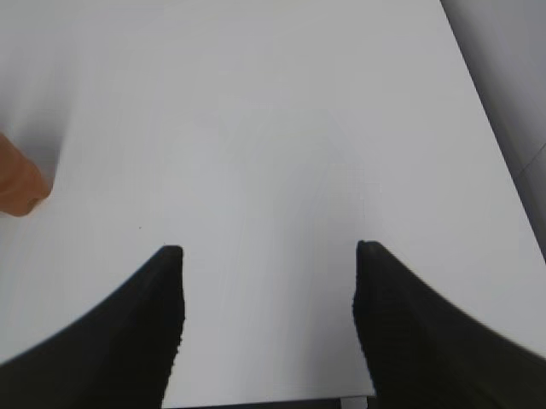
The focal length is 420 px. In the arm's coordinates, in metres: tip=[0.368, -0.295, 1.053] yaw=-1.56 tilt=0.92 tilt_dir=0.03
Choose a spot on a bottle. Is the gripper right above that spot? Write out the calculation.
Bottle: at (23, 187)
Spot straight below the gripper: (275, 368)
Error right in the picture ≈ -0.248 m
Error up in the picture ≈ 0.172 m
Picture right, in the arm's axes = (cos(yaw), sin(yaw)) = (cos(-1.56), sin(-1.56)) = (0.011, -1.000)
Picture up, in the arm's axes = (-sin(yaw), cos(yaw)) = (1.000, 0.011)
Move = error right × picture right + error up × picture up = -0.248 × (0.011, -1.000) + 0.172 × (1.000, 0.011) = (0.169, 0.250) m
New position = tip + move = (0.368, -0.295) + (0.169, 0.250) = (0.537, -0.045) m
Length of the move = √(0.169² + 0.250²) = 0.302 m
Lined up (within 0.02 m)? 0.302 ≥ 0.02, so no
